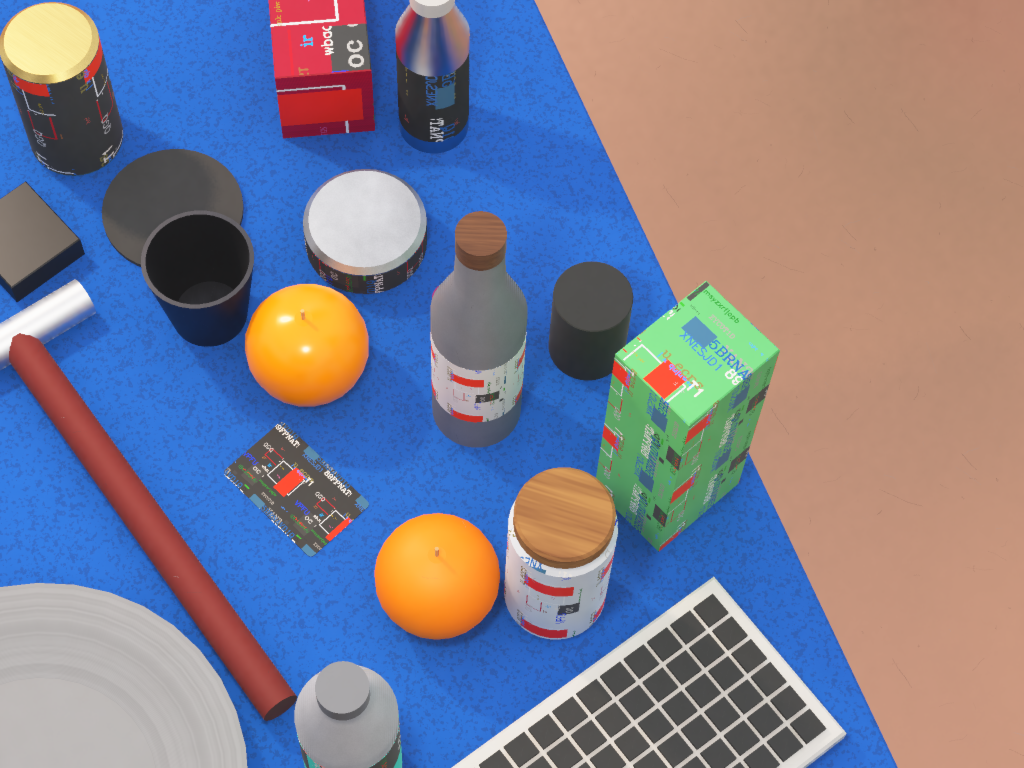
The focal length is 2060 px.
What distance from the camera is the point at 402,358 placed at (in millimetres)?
1406

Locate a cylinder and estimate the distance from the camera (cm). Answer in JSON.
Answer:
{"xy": [589, 319], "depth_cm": 134.1}

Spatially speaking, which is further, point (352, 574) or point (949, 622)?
point (949, 622)

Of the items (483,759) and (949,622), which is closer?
(483,759)

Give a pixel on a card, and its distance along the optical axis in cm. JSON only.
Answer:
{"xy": [296, 489], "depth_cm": 136.0}

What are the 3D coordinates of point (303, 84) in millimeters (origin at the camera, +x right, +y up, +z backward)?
(-144, 207, -1424)

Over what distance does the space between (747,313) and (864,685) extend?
44.1 cm

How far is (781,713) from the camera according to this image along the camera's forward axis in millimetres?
1285

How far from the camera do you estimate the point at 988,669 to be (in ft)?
6.944

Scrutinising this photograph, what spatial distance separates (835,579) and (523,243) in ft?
2.749

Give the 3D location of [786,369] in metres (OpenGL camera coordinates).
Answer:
(0.302, 0.016, -2.264)

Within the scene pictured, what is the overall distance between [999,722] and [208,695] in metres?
1.074

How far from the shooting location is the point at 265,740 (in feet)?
4.216

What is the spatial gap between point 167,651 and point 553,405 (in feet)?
1.003

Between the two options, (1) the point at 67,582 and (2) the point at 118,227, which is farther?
(2) the point at 118,227

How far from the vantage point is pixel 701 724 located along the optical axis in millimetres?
1280

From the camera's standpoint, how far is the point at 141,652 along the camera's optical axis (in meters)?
1.293

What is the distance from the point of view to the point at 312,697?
3.801ft

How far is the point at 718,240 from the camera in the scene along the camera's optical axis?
2334 mm
